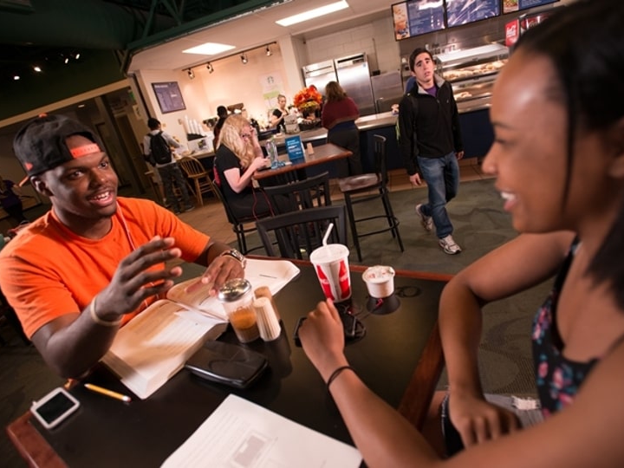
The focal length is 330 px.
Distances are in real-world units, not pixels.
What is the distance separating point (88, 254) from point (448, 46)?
7.46 meters

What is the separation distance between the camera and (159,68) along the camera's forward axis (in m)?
7.19

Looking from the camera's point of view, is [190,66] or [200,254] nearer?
[200,254]

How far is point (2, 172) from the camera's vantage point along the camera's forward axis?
11208 mm

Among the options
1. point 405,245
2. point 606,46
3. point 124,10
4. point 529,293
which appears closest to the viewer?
point 606,46

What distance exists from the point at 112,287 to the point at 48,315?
36 centimetres

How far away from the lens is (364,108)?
7.63m

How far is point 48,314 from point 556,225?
4.54 feet

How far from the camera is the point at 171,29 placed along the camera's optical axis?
16.7ft

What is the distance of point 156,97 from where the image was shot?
6956mm

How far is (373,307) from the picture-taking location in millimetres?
1041

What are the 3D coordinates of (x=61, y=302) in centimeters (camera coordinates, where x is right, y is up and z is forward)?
(-84, -23, 111)

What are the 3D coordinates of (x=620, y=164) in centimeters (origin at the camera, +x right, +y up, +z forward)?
(42, 9, 43)

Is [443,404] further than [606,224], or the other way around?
[443,404]

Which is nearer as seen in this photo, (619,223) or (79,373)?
(619,223)

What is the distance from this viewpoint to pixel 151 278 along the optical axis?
904 mm

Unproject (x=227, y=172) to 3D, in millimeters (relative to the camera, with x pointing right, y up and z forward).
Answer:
(-801, 579, 3117)

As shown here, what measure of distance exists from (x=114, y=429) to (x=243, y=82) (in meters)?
9.28

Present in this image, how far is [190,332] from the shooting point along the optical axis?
1070 millimetres

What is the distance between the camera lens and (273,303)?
1095mm

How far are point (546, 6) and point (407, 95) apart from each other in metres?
5.19

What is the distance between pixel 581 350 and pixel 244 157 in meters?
3.08

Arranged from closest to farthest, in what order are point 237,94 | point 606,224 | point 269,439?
point 606,224
point 269,439
point 237,94
